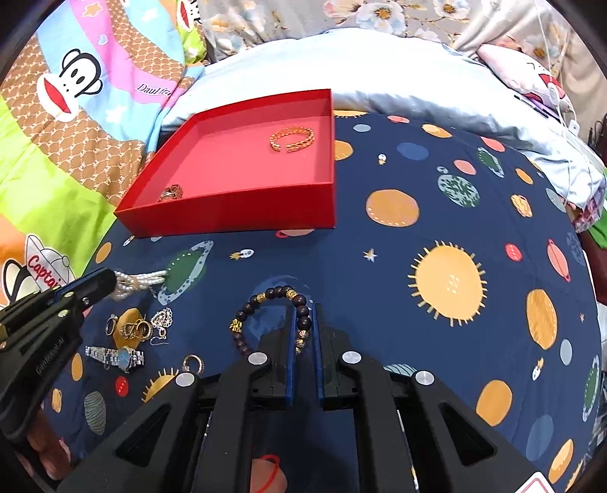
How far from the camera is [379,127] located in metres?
0.290

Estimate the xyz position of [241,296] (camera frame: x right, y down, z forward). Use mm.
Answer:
(-49, 32, 175)

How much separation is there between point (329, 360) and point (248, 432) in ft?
0.133

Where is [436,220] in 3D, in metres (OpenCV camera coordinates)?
(0.120, -0.032, 0.188)

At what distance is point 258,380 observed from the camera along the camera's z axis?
71 millimetres

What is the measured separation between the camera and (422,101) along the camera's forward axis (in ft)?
0.939

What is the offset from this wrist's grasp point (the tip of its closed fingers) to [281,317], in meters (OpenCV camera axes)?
(-0.017, 0.007, 0.033)

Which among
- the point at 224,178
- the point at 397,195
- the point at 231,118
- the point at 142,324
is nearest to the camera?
the point at 142,324

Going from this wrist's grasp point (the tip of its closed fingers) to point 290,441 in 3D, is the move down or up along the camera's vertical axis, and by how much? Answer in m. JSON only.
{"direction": "down", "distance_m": 0.081}

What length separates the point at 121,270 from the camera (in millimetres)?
211

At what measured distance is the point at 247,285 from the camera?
0.179 metres

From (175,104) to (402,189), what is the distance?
0.551m

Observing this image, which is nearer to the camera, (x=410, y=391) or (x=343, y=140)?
(x=410, y=391)

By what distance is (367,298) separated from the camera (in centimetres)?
16.0

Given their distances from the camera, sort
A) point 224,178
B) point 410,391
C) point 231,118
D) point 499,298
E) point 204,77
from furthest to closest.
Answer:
point 204,77 > point 231,118 > point 224,178 > point 499,298 > point 410,391

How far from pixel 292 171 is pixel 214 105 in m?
0.262

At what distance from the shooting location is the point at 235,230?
0.210m

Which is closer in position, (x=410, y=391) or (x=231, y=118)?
(x=410, y=391)

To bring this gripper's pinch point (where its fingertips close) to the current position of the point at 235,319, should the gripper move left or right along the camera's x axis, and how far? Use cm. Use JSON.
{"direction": "left", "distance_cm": 5.2}

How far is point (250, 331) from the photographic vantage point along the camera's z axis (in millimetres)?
159

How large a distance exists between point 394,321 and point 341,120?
300 mm

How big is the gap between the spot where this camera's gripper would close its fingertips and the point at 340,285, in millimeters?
49

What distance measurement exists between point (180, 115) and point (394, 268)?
477 millimetres

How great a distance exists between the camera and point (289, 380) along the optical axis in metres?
0.072

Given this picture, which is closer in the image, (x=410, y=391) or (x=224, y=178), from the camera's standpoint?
(x=410, y=391)

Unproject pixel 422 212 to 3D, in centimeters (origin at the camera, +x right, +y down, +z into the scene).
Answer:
(10.8, -4.0, 19.5)

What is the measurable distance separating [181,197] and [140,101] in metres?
0.417
